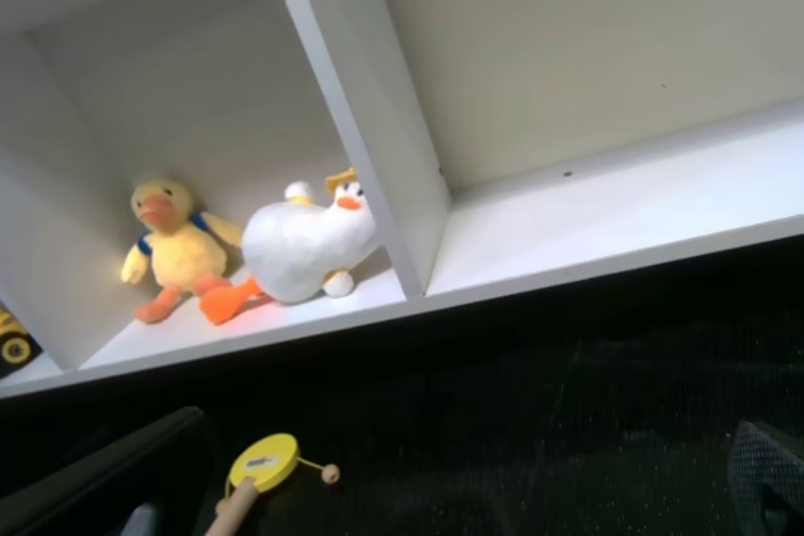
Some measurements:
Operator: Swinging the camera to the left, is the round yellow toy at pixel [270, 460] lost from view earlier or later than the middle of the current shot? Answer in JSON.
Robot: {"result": "later"}
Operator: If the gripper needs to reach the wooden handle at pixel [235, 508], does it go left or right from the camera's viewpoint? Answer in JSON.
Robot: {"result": "left"}
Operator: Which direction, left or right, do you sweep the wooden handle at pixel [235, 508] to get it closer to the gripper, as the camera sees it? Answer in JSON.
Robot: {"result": "right"}
